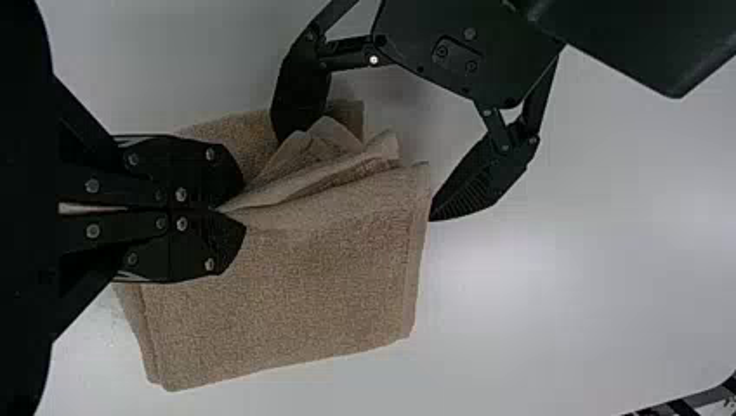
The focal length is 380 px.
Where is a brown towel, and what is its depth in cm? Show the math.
Location: (309, 300)
Opposite edges: (247, 115), (300, 361)
Span in the image = √((300 − 247)² + (361 − 115)²) = 252 px
Actual span ≈ 17.4 cm
Distance = focal length × actual span ÷ span in the image = 380 × 17.4 ÷ 252 = 26.2 cm
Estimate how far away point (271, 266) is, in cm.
23.2
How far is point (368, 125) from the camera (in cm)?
27.0
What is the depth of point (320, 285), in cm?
24.8
